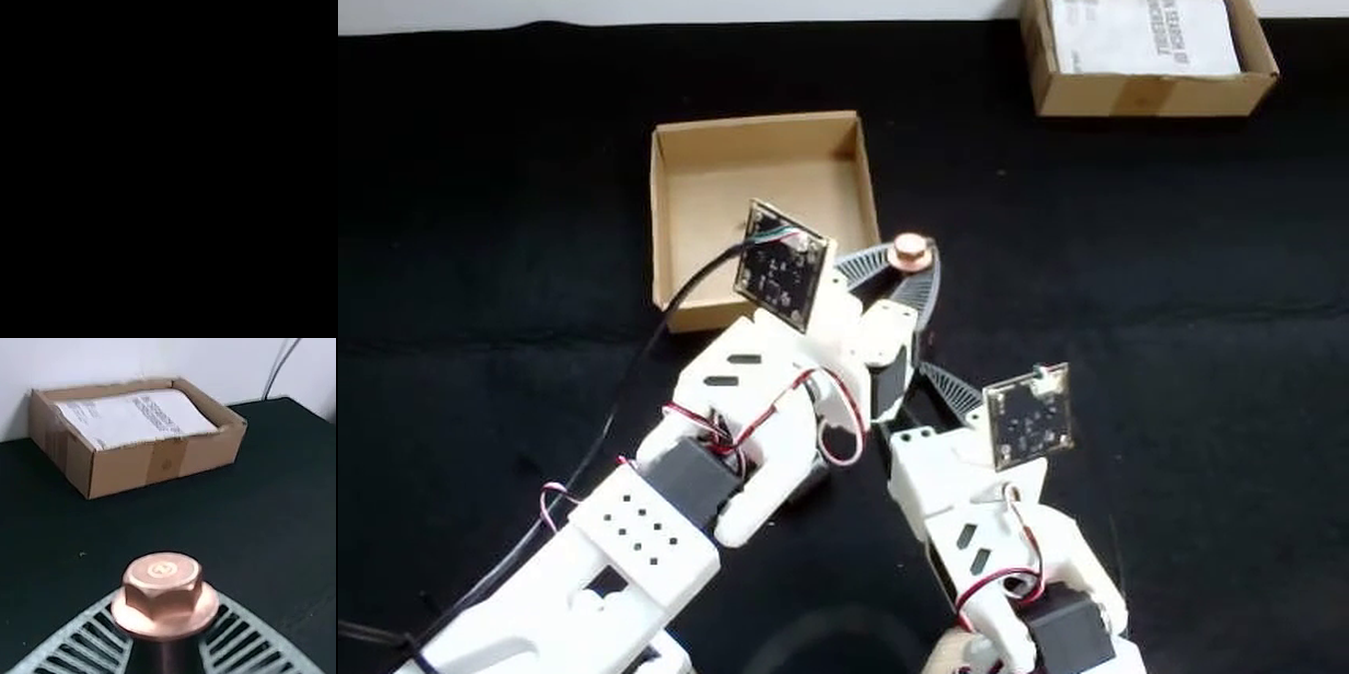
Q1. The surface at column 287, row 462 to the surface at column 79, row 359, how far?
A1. 30.9 centimeters

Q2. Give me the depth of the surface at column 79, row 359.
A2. 52.4 centimeters

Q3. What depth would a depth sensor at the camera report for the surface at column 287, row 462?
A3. 67.3 centimeters

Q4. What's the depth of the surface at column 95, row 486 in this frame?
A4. 47.9 centimeters

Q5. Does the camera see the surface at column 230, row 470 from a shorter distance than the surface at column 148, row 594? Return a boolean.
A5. False

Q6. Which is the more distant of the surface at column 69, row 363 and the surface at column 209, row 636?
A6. The surface at column 69, row 363

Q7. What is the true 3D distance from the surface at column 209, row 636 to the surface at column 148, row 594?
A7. 1.5 centimeters

